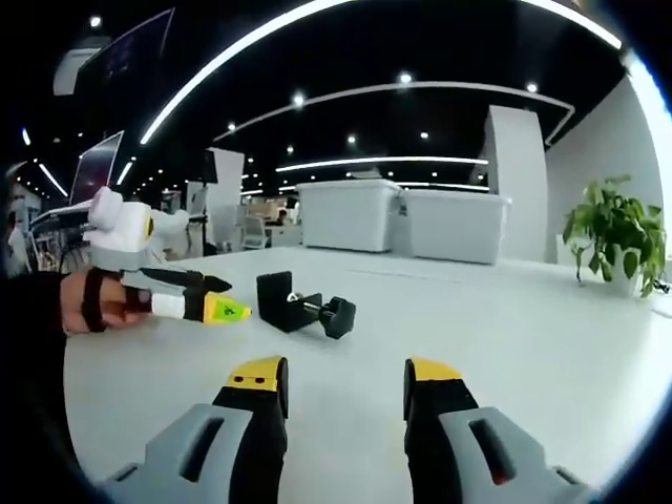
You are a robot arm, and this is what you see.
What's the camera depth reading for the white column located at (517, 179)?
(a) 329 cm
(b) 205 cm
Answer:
b
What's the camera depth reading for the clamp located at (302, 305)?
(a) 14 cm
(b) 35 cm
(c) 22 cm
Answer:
c
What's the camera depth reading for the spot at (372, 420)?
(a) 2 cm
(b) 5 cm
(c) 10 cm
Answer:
c
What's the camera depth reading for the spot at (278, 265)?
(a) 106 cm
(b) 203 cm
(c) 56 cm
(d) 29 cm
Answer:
c
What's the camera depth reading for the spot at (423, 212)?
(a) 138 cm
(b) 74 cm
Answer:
b
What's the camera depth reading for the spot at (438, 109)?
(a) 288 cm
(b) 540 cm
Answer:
a
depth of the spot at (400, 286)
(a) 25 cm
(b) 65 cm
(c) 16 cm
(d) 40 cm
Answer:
d
